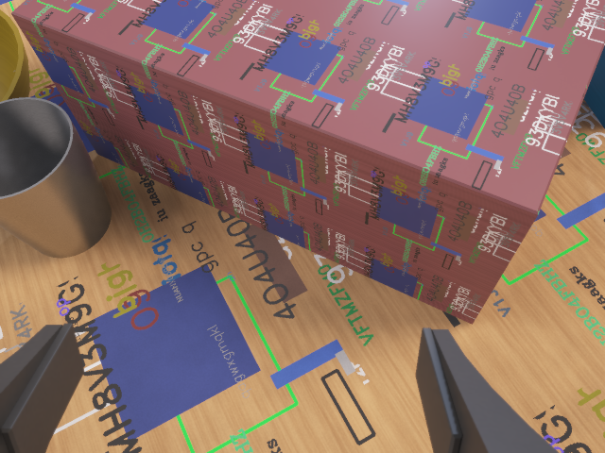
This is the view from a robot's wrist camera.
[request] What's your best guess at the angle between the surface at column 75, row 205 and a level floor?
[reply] ~85 deg.
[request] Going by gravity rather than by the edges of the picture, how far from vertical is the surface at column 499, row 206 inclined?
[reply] ~1 deg.
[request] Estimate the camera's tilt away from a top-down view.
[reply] ~30 deg.
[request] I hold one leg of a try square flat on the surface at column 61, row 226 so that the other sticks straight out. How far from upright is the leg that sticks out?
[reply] ~84 deg.
